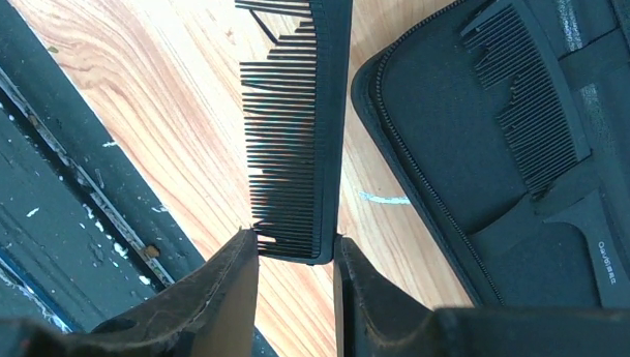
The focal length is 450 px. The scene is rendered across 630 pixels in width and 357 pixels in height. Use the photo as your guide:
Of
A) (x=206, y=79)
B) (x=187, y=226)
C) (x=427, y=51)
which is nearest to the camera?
(x=427, y=51)

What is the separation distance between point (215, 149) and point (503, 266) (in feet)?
0.543

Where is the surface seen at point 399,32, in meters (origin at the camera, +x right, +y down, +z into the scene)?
(0.040, -0.069, 0.210)

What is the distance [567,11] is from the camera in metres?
0.201

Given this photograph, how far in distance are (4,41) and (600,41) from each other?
28.4 cm

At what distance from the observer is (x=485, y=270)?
23.7 cm

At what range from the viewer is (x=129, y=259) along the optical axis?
0.843 ft

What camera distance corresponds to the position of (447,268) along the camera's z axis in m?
0.260

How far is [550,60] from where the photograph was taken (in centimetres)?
20.3

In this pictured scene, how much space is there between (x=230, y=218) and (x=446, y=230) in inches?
4.56

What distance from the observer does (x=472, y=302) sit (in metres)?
0.248

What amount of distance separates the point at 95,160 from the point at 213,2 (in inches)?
4.30

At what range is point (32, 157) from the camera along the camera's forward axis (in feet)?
0.761

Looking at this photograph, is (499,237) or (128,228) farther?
(128,228)

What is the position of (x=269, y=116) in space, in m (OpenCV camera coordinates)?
(-0.014, -0.019, 0.138)

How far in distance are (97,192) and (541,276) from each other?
9.97 inches

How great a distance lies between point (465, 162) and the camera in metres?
0.214

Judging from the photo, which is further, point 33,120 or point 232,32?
point 33,120

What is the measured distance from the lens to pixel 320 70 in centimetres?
13.1

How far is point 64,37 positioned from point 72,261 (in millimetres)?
126

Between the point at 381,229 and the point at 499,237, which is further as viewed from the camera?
the point at 381,229

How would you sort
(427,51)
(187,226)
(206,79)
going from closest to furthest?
(427,51) → (206,79) → (187,226)

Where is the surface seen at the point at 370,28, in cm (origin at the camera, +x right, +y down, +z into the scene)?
(2.6, -7.0, 21.0)
